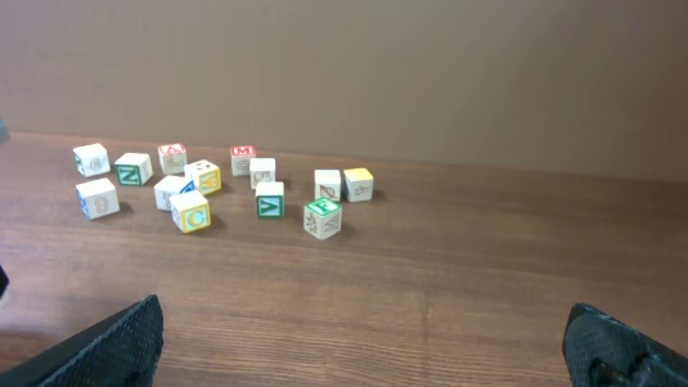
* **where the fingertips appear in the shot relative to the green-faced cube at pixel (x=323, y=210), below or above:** below
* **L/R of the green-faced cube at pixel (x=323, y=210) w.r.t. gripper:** left
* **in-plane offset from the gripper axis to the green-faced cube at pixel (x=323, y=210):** 4.4 cm to the left / 14.7 cm down
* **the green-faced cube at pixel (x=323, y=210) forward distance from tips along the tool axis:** 30.6 cm
